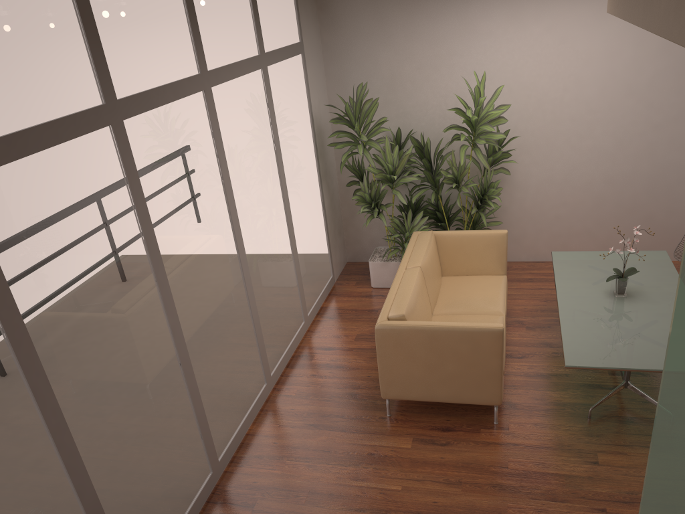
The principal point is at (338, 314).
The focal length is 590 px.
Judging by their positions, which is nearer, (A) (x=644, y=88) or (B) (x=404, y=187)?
(A) (x=644, y=88)

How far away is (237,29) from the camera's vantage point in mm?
4183

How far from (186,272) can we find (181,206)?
396 mm

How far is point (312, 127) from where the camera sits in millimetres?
5760

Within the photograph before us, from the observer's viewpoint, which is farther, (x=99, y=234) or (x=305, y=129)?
(x=305, y=129)

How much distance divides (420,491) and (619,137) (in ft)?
13.4

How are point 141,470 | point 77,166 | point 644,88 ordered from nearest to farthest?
point 77,166 → point 141,470 → point 644,88

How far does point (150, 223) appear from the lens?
3.21 m

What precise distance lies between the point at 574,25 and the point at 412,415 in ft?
12.6

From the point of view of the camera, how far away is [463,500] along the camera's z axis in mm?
3647

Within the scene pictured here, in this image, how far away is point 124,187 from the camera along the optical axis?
3.00 m

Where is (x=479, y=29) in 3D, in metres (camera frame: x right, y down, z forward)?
(1.33, -2.69, 5.56)

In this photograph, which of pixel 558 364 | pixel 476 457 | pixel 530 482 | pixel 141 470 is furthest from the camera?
pixel 558 364

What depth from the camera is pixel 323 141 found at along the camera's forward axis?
20.1 ft

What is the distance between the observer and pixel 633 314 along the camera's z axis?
14.0 feet

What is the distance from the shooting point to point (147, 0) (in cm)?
315

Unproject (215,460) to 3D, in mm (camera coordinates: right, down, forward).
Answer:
(-831, 982, 3981)

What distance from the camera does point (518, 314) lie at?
5544 millimetres

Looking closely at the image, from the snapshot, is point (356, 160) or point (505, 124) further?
point (356, 160)

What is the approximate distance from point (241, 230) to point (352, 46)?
9.06ft

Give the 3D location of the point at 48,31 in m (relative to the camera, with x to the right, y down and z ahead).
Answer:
(-1.22, -1.20, 2.49)

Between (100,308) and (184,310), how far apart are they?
2.51 ft

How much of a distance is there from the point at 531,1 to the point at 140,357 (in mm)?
4698
